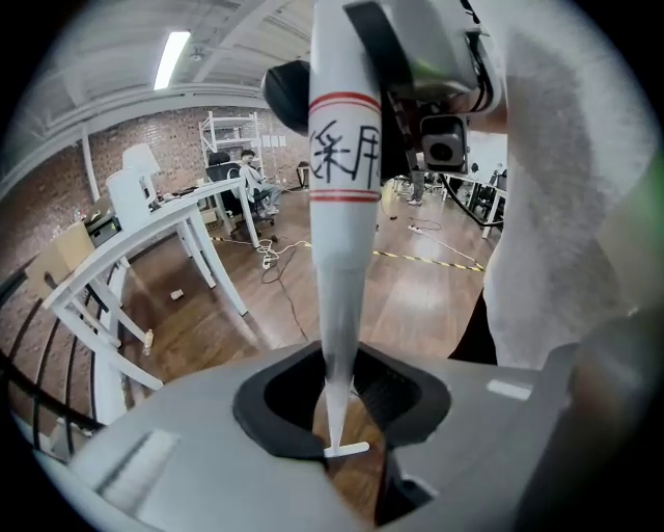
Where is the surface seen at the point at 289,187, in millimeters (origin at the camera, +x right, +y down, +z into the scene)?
(-1388, -2362, 4452)

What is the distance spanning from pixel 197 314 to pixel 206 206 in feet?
7.11

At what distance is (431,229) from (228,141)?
380.8 centimetres

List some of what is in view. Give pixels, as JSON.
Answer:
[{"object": "white tapered handle", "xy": [341, 209]}]

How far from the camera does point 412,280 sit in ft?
3.88

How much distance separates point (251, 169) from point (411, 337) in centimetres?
237.1

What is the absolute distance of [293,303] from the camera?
103.4 cm

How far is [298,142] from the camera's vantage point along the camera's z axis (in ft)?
13.23

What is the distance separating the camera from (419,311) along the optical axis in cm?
94.3

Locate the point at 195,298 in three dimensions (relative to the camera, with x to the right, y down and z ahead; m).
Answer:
(-1.179, 0.294, 1.052)

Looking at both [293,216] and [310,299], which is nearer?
[310,299]

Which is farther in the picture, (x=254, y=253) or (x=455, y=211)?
(x=455, y=211)

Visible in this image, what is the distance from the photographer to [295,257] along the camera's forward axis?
1.49 m

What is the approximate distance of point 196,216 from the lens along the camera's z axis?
566mm

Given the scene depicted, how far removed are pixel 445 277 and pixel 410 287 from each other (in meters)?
0.38

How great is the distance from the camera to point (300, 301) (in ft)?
3.44

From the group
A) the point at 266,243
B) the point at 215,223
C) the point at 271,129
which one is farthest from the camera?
the point at 271,129

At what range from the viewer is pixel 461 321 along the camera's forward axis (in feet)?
2.75
